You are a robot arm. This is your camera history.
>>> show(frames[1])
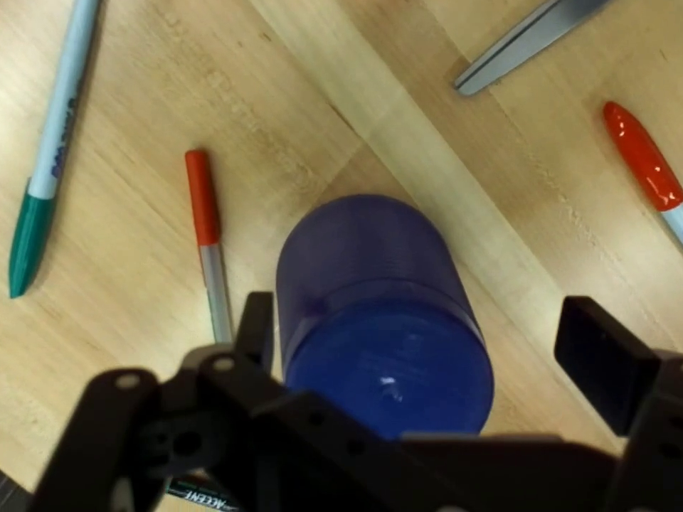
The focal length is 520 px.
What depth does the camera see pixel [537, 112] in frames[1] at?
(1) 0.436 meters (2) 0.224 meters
2
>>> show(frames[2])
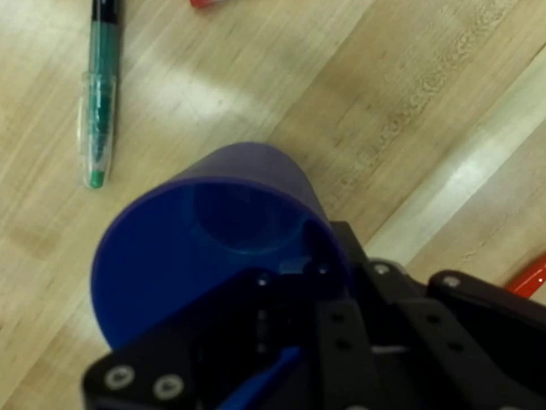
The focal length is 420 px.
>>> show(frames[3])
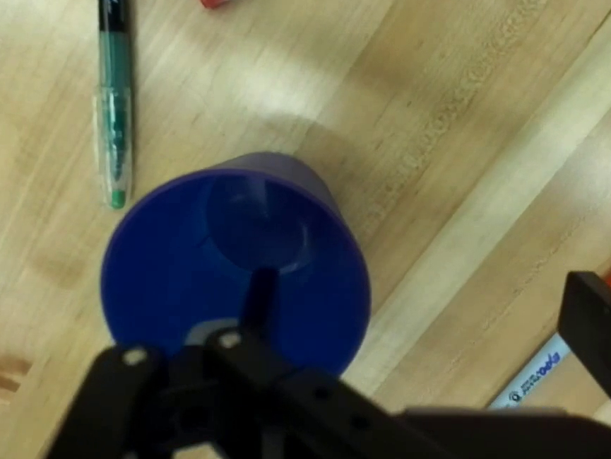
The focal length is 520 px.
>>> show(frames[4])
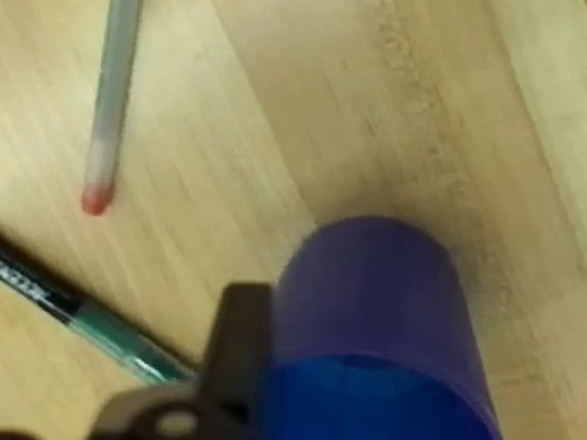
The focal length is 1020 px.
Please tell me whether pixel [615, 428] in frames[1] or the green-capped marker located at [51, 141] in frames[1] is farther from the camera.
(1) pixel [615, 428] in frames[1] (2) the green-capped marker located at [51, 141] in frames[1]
2
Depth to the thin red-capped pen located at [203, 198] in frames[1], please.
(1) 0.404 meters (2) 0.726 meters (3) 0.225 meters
3
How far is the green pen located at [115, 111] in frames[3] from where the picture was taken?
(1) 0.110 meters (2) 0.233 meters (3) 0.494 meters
2
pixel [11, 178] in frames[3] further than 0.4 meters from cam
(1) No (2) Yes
1
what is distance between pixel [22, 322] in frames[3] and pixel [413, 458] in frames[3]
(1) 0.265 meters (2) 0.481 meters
1
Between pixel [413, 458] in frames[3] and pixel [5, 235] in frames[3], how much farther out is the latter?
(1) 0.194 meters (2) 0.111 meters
1
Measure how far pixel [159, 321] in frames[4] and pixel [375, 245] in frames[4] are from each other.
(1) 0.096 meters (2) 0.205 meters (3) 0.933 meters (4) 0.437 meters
1
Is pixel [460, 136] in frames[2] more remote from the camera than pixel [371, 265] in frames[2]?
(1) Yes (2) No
1
